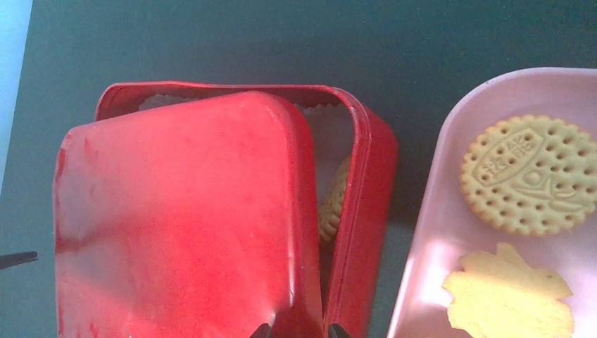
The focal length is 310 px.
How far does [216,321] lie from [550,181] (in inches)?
5.48

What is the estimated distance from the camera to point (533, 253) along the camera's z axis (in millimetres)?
122

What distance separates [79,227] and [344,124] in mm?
165

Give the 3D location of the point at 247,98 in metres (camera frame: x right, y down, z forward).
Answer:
(-0.018, -0.027, 0.114)

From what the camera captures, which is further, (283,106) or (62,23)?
(62,23)

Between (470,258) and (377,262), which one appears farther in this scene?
(377,262)

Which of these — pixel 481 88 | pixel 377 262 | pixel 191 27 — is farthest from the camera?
pixel 191 27

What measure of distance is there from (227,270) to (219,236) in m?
0.013

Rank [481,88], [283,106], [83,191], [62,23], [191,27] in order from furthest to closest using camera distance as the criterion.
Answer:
1. [62,23]
2. [191,27]
3. [83,191]
4. [481,88]
5. [283,106]

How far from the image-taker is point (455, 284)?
0.126 meters

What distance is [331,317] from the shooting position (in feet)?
0.375

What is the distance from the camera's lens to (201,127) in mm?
124

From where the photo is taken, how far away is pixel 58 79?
1.178ft

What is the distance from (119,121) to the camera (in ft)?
0.524

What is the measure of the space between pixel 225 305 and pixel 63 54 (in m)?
0.394

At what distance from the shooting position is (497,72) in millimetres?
137

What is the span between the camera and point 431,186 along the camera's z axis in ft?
0.448

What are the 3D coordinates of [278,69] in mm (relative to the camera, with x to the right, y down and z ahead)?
(-11, -66, 199)

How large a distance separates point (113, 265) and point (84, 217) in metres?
0.039

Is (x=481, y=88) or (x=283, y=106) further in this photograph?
(x=481, y=88)

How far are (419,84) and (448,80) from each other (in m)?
0.013

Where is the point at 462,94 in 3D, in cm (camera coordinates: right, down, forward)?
(8.0, -3.6, 14.4)

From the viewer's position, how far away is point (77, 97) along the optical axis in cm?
33.2
